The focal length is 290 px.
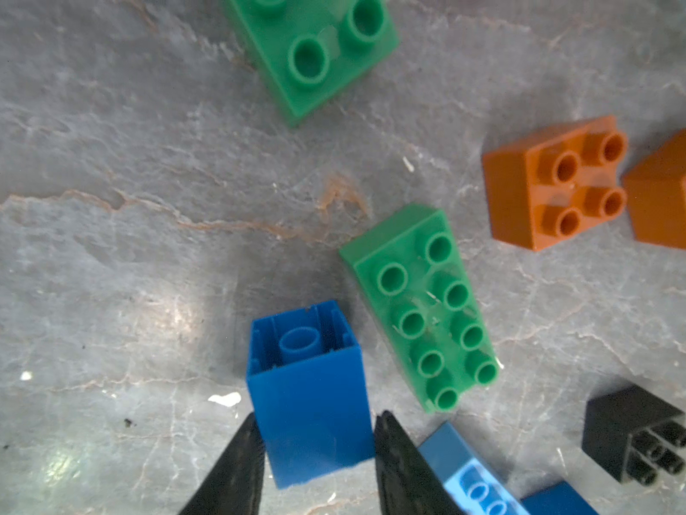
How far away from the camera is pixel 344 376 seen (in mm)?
80

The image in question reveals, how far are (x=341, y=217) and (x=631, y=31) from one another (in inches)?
4.72

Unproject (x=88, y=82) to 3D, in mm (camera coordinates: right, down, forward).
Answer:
(-69, -44, 72)

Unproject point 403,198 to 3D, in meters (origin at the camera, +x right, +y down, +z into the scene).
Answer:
(0.021, -0.019, 0.105)

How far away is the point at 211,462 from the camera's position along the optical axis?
0.11 m

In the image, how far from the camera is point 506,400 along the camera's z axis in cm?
14.5

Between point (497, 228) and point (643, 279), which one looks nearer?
point (497, 228)

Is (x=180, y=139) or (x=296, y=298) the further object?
(x=296, y=298)

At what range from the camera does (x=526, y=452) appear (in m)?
0.16

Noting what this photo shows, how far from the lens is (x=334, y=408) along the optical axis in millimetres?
81

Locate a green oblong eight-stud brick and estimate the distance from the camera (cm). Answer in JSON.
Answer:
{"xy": [422, 307], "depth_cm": 9.5}

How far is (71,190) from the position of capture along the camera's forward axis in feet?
0.25

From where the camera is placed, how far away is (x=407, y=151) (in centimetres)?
10.1

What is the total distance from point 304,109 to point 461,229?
74 mm

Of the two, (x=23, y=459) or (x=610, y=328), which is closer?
(x=23, y=459)

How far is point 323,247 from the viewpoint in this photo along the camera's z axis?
0.10 metres

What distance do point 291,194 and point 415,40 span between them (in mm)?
59

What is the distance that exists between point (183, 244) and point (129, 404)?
0.06 metres
